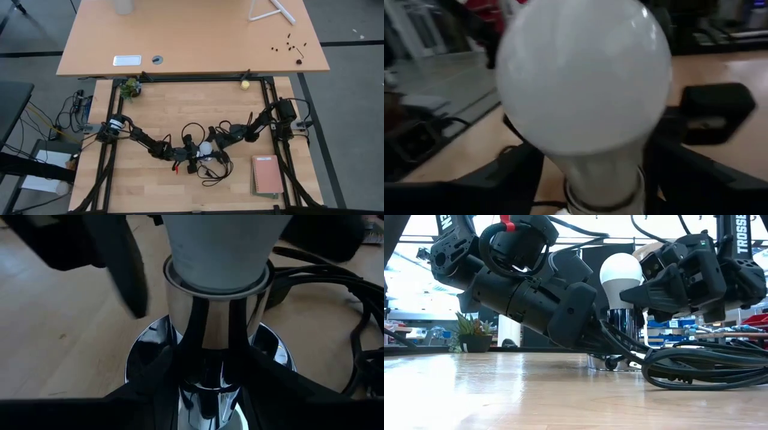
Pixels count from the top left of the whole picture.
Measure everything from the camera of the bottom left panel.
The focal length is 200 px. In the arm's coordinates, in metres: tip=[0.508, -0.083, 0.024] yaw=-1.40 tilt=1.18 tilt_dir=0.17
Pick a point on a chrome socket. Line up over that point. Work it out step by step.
Chrome socket: at (209, 339)
Going straight down, the gripper lands at: (209, 381)
Offset right in the picture ~ -0.004 m
Offset up in the picture ~ -0.016 m (measured in the arm's xy plane; from this camera angle, the point appears above the landing spot)
Picture right, in the arm's axes = (cos(yaw), sin(yaw)) = (cos(-1.40), sin(-1.40)) = (0.170, -0.985)
Picture up, in the arm's axes = (-sin(yaw), cos(yaw)) = (0.985, 0.170)
Move = offset right * picture right + offset up * picture up = -0.004 * (0.170, -0.985) + (-0.016) * (0.985, 0.170) = (-0.016, 0.001) m
Target = tip + move = (0.508, -0.083) + (-0.016, 0.001) = (0.492, -0.082) m
Length of the move = sqrt((-0.016)**2 + 0.001**2) = 0.016 m
Lined up before moving (within 0.02 m)? 0.016 < 0.02, so yes
